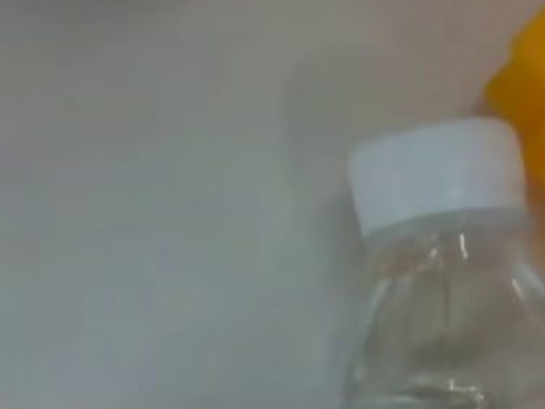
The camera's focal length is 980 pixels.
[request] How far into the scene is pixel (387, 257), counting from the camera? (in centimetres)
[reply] 18.7 cm.
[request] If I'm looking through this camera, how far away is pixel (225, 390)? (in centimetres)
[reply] Maybe 20.0 cm.
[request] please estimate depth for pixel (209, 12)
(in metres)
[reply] Close to 0.217 m.
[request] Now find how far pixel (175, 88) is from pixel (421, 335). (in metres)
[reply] It's about 0.075 m.
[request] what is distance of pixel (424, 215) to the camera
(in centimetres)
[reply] Approximately 18.0 cm.
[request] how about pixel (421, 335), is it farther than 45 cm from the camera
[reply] no
